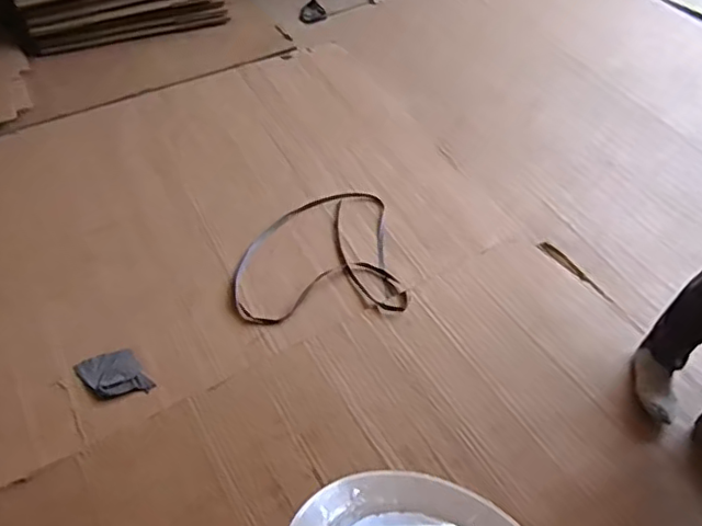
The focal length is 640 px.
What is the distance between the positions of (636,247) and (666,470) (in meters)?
0.560

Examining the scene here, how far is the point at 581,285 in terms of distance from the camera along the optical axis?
1.634 m

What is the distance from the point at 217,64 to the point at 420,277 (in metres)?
1.074

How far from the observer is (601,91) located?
2099 mm

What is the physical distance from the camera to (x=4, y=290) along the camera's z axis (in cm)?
157.2

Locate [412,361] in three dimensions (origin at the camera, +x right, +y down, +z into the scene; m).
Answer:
(0.146, 0.232, 1.513)

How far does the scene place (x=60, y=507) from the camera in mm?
1270

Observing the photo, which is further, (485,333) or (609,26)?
(609,26)

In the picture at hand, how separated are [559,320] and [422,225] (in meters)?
0.450

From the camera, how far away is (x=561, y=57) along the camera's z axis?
2242 millimetres

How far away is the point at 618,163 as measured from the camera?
6.137ft

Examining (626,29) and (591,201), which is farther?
(626,29)

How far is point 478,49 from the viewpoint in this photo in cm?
229.1

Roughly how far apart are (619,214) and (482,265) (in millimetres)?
403

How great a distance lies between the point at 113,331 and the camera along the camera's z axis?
5.058 ft

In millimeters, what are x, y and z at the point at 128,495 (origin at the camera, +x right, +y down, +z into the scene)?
(-461, 484, 1300)

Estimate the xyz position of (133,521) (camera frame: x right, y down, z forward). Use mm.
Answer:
(-443, 525, 1274)

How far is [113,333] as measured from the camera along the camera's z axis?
5.056 ft

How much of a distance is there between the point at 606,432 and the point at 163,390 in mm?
973

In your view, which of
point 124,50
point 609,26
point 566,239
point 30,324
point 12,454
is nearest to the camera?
point 12,454

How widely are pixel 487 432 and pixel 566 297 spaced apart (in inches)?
16.59

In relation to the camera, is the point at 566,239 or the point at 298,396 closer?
the point at 298,396

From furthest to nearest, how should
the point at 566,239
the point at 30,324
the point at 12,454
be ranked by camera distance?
the point at 566,239
the point at 30,324
the point at 12,454
